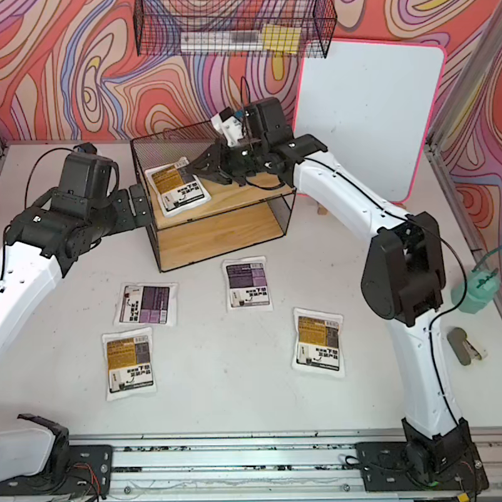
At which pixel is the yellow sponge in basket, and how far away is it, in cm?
(291, 37), 92.6 cm
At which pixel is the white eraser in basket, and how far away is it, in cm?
(226, 39), 82.9 cm
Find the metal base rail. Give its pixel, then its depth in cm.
(166, 486), 74.0 cm
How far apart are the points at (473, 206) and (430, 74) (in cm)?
39.6
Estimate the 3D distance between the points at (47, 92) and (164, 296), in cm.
59.3
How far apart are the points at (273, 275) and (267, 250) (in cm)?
6.9
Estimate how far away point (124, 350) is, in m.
0.860
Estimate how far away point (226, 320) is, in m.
0.916
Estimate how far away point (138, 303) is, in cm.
92.5
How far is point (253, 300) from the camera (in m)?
0.936
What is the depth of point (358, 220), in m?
0.617
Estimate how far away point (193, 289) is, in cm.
95.8
